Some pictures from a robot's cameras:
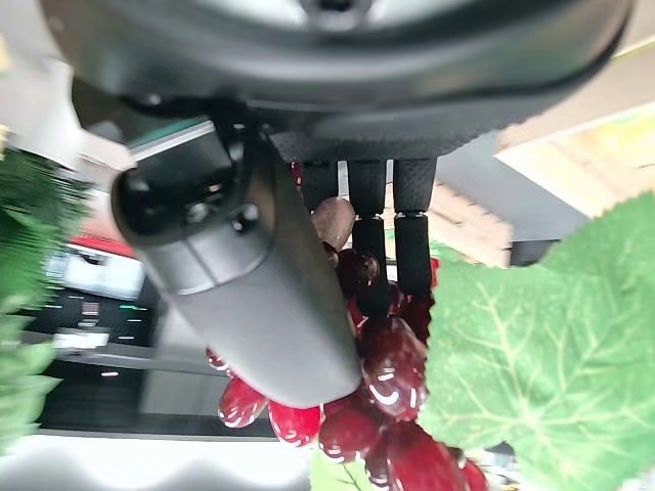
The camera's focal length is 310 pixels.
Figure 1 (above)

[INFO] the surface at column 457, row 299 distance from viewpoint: 8.7 cm
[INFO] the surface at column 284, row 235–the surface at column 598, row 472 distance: 8.5 cm
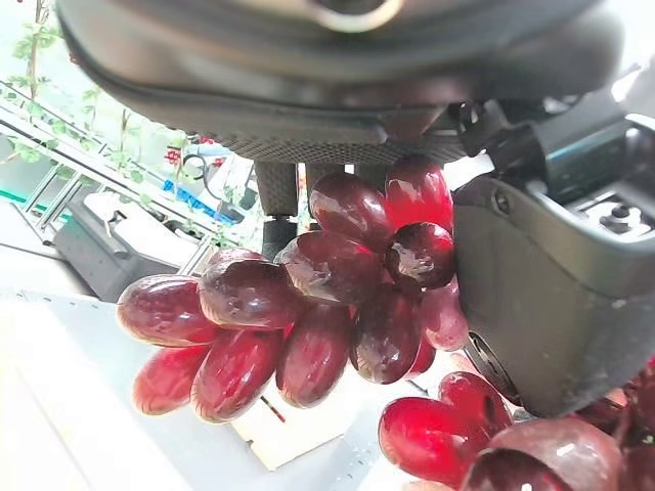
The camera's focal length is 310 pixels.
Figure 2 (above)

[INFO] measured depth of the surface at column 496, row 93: 5.0 cm
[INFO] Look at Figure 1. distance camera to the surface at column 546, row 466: 7.1 cm
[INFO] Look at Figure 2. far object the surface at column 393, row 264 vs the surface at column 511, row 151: the surface at column 393, row 264
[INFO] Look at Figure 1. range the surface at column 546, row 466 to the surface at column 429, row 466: 3.1 cm
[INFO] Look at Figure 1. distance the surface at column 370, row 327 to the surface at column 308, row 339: 3.7 cm
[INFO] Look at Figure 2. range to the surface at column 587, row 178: 5.5 cm
